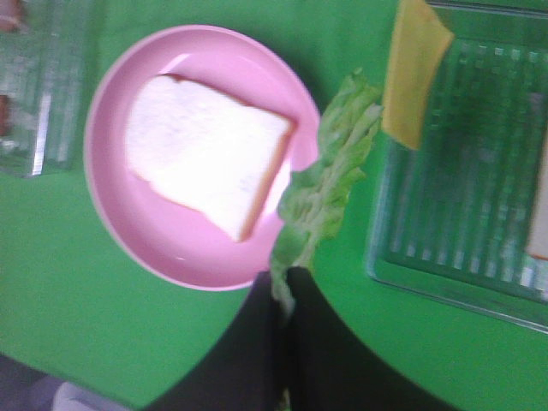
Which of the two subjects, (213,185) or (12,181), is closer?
(213,185)

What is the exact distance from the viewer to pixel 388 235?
0.332 m

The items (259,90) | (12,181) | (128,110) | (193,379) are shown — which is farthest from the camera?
(12,181)

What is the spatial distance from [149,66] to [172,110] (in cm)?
4.7

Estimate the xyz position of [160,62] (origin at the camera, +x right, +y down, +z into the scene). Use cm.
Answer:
(-9.6, -10.8, 36.5)

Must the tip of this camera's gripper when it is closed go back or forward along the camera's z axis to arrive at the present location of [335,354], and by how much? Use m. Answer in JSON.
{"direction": "back", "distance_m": 0.044}

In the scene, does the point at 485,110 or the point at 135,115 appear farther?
the point at 135,115

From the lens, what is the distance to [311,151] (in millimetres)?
335

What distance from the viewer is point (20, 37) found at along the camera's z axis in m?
0.416

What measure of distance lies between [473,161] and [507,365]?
0.149 meters

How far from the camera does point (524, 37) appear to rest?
303 mm

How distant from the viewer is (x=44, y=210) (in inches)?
16.67

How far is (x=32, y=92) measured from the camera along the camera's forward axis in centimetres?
41.6

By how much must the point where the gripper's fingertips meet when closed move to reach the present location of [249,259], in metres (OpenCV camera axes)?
(-0.020, 0.026, 0.232)

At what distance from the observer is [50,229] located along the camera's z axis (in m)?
0.423

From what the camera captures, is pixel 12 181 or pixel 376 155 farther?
pixel 12 181

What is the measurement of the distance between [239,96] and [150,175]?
99mm

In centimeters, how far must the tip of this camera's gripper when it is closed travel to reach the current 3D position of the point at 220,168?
23.1

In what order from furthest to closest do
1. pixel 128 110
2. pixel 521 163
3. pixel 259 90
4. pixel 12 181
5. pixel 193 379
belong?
1. pixel 12 181
2. pixel 128 110
3. pixel 259 90
4. pixel 521 163
5. pixel 193 379

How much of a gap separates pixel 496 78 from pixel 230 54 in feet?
0.655

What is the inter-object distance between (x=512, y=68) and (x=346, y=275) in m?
0.193

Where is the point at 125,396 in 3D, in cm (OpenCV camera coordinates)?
(-14.1, 19.5, 40.9)

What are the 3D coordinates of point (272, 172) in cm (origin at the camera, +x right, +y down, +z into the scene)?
(-0.1, -1.4, 33.9)

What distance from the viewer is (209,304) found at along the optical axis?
14.90 inches

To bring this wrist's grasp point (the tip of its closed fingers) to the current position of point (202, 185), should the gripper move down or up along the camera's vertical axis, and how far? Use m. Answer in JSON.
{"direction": "up", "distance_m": 0.035}

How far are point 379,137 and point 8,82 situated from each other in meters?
0.358

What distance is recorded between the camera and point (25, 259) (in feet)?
1.423
